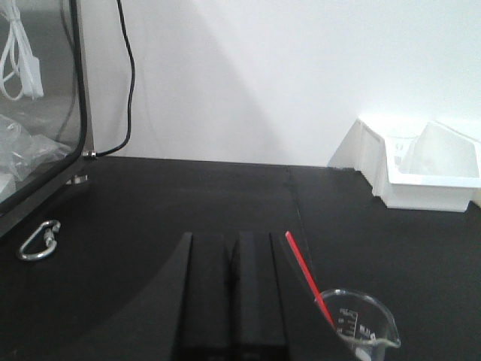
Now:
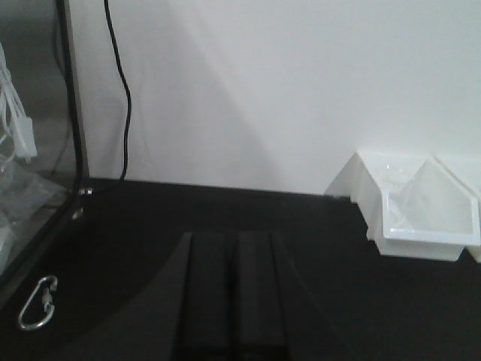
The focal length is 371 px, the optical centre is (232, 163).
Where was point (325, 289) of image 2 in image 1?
[333, 230]
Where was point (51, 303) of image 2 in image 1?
[53, 239]
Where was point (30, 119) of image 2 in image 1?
[37, 59]
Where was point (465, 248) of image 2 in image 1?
[472, 200]
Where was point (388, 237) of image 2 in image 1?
[394, 182]
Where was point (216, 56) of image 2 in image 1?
[217, 25]
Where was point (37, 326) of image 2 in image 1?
[37, 256]
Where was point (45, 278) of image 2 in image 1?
[48, 222]
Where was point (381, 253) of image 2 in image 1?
[387, 205]
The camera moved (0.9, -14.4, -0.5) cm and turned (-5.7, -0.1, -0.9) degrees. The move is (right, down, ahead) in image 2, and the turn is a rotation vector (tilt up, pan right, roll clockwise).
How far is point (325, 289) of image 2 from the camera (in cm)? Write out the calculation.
Match in image 1: (333, 230)
Lens distortion: small
Without the rotation = (333, 230) rotated by (5.7, 0.1, 0.9) degrees = (332, 194)
Shift in y = 194 - 289 = -95 px
Pixels from centre = 194 - 163 = 31 px
Depth = (focal length · move down - pixels from centre · move ahead) / shift = (371 · (-14.4) - 31 · (-0.5)) / (-95) = (-5342.4 - (-15.5)) / (-95) = -5326.9 / (-95) = 56.1 cm
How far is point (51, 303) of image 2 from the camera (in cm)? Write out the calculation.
Match in image 1: (53, 239)
Lens distortion: small
Without the rotation = (53, 239) rotated by (5.7, 0.1, 0.9) degrees = (56, 198)
Shift in y = 198 - 303 = -105 px
Pixels from centre = 198 - 163 = 35 px
Depth = (focal length · move down - pixels from centre · move ahead) / shift = (371 · (-14.4) - 35 · (-0.5)) / (-105) = (-5342.4 - (-17.5)) / (-105) = -5324.9 / (-105) = 50.7 cm
